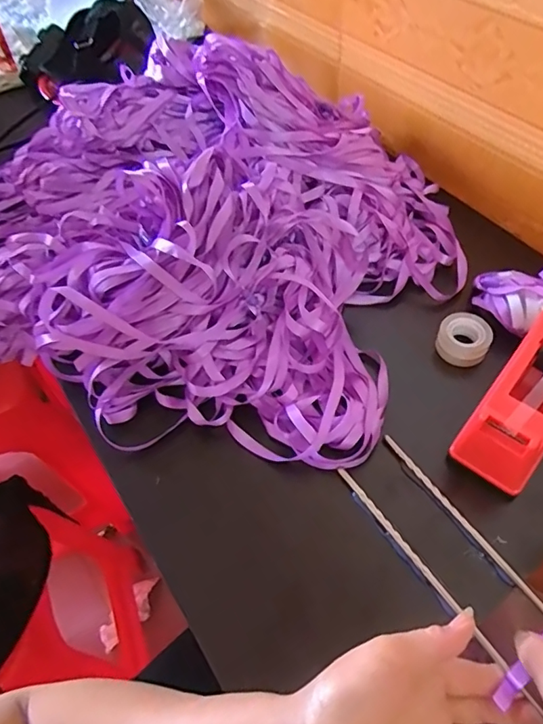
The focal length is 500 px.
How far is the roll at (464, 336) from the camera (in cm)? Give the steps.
Edges: (435, 339), (493, 339)
True size ≈ 5.5 cm
Size in pixels = 493 − 435 = 58 px
Depth = focal length × true size ÷ size in pixels = 500 × 5.5 ÷ 58 = 47.4 cm
